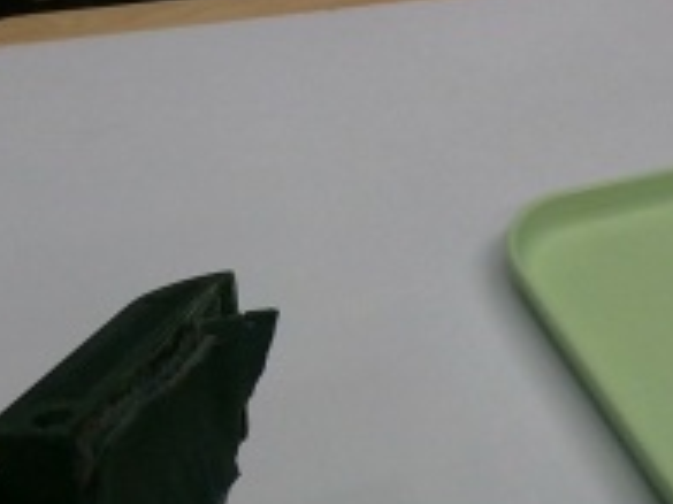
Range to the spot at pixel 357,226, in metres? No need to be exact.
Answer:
~0.29 meters.
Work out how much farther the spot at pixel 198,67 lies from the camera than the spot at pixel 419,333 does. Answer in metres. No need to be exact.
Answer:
~0.16 meters.
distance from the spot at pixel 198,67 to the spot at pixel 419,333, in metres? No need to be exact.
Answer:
~0.23 meters.
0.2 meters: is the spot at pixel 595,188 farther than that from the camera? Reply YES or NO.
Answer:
YES.
